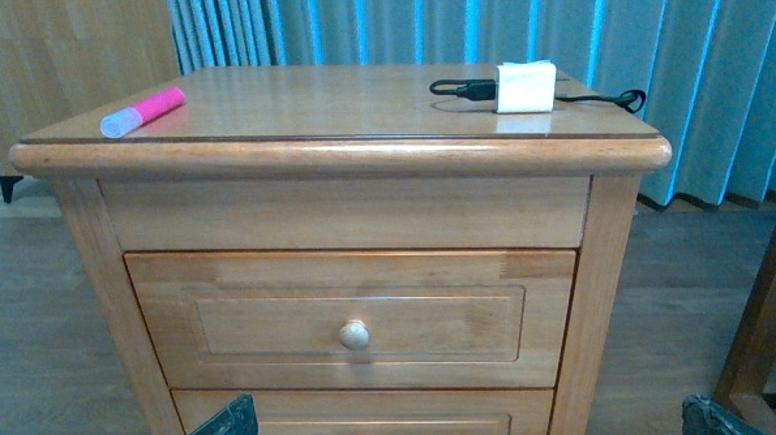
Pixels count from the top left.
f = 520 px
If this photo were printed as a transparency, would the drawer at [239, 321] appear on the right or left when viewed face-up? left
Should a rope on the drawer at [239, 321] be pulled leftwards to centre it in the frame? no
